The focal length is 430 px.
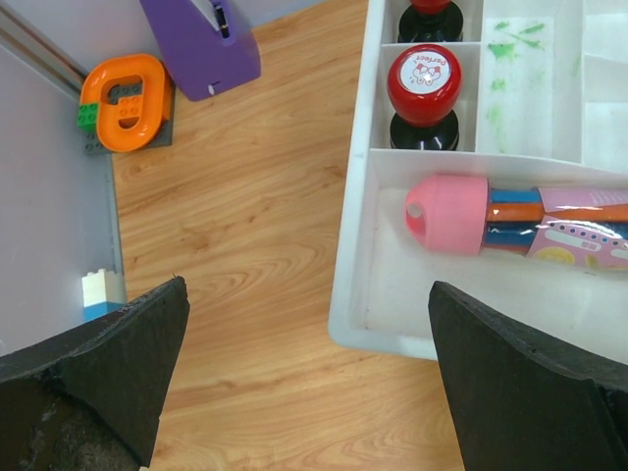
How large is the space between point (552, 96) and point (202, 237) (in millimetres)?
393

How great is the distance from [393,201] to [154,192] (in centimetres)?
38.5

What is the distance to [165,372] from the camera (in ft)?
0.412

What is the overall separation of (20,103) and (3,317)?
0.840 feet

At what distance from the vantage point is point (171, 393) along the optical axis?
479mm

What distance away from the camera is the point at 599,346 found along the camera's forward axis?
22.3cm

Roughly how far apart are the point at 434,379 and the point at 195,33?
0.450 meters

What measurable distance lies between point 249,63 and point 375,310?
40.1 centimetres

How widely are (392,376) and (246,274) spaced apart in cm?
19.6

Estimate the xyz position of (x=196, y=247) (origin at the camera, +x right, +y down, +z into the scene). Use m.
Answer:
(-0.143, 0.015, 0.516)

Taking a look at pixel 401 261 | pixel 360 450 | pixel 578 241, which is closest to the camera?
pixel 578 241

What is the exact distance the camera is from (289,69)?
548mm

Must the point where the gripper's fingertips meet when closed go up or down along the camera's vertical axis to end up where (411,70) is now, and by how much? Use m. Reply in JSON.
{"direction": "up", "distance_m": 0.097}

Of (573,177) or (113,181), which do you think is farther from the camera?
(113,181)

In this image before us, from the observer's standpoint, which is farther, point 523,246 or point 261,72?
point 261,72

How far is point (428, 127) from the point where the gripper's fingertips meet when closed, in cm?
12.4

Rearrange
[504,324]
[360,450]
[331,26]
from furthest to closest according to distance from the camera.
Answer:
[331,26] > [360,450] > [504,324]

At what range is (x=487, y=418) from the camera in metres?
0.102

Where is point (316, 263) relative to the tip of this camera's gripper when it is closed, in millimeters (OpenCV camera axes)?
(5, 13, 329)

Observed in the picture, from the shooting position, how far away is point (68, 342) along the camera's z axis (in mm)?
88

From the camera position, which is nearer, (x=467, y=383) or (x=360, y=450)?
(x=467, y=383)

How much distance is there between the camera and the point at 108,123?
1.819 ft

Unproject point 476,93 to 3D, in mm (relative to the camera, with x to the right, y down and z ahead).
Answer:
(85, -74, 222)

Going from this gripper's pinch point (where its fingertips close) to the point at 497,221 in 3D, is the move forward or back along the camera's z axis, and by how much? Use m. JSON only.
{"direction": "forward", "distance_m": 0.061}

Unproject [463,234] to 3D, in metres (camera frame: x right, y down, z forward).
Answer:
(0.076, -0.001, 0.215)

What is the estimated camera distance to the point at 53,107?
1.811ft

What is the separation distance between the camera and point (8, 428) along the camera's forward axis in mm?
60
